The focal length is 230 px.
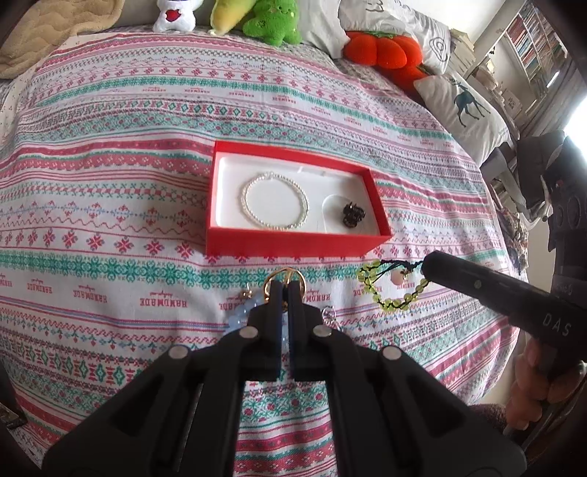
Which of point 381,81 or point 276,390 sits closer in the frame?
point 276,390

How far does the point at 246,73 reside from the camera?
322 mm

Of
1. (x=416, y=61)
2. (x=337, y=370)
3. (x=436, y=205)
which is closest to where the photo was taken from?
(x=337, y=370)

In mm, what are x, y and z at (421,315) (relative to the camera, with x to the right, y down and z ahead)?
(193, 117, 260)

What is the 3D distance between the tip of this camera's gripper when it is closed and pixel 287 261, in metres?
0.10

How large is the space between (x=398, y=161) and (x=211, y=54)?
0.42 m

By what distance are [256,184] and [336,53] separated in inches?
29.82

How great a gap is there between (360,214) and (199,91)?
29.8 cm

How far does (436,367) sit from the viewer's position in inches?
8.61

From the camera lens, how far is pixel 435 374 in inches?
8.38

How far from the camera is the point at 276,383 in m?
0.17

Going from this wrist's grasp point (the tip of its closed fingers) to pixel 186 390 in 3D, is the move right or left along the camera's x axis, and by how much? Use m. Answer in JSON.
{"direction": "left", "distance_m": 0.031}

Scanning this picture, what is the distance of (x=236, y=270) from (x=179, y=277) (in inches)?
2.14

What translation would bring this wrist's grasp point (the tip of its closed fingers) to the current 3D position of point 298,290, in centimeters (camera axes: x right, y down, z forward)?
(0.7, -0.5, -1.8)

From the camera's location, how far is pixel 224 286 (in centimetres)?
19.5

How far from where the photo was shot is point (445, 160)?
0.43 m

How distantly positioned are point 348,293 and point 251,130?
0.23 m

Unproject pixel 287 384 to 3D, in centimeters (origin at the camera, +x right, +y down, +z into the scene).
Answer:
(0.3, 13.6, 16.7)

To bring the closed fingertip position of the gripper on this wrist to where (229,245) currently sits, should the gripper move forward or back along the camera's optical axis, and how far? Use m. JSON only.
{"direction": "forward", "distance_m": 0.056}

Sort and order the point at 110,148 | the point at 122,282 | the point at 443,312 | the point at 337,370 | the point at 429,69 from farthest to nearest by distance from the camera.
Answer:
the point at 429,69 > the point at 443,312 > the point at 110,148 > the point at 122,282 > the point at 337,370

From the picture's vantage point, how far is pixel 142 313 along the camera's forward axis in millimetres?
150

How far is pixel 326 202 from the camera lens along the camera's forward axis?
0.24m

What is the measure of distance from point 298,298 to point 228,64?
1.315 feet

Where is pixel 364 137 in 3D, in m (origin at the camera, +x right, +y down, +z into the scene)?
(0.154, -0.181, 0.389)

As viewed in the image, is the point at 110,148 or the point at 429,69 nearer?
the point at 110,148

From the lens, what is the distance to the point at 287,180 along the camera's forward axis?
0.747ft

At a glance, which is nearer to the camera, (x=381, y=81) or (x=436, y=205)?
(x=436, y=205)
